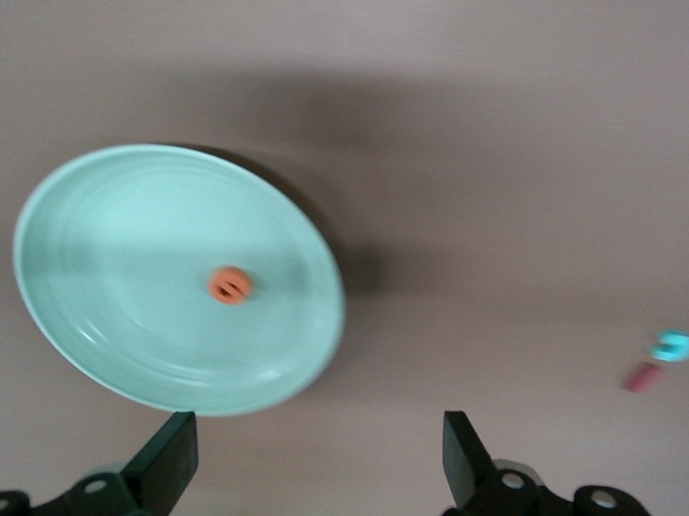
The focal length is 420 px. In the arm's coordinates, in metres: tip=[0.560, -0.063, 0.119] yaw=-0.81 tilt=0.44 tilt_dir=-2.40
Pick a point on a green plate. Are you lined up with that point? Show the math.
Green plate: at (123, 237)
Spot straight below the gripper: (331, 278)
Offset right in the image ≈ -0.131 m
Offset up in the image ≈ 0.021 m
Image right, in the arm's axes = (cos(yaw), sin(yaw)) = (cos(-0.81), sin(-0.81)) = (0.689, -0.724)
Image up, in the arm's axes = (-sin(yaw), cos(yaw)) = (0.724, 0.689)
Move = offset right * image right + offset up * image up = -0.131 * (0.689, -0.724) + 0.021 * (0.724, 0.689) = (-0.075, 0.109) m
Goal = tip + move = (0.560, -0.063) + (-0.075, 0.109) = (0.485, 0.046) m
Distance to move = sqrt((-0.075)^2 + 0.109^2) = 0.132 m
Lined up (within 0.02 m)? 0.132 >= 0.02, so no
